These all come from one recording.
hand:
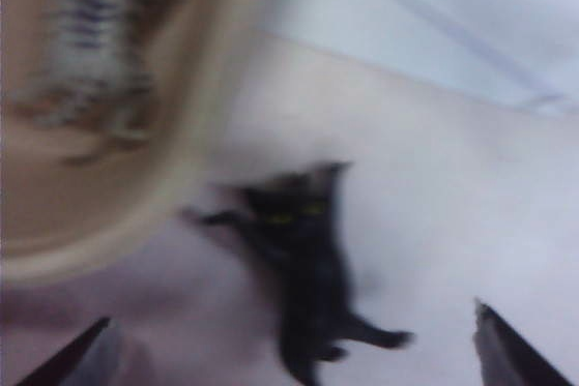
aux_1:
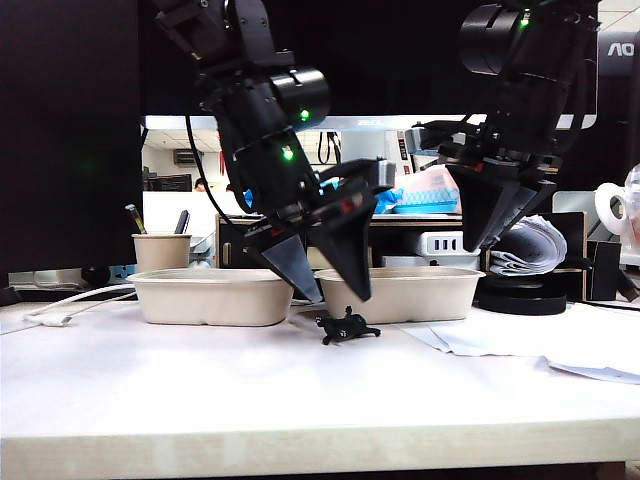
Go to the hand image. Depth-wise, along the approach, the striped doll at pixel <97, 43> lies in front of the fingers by 1.8 inches.
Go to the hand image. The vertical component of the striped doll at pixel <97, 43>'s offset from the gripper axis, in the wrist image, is 1.7 inches up.
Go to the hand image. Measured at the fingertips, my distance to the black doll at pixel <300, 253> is 1.3 inches.
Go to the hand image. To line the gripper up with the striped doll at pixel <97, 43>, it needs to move 2.0 inches left.
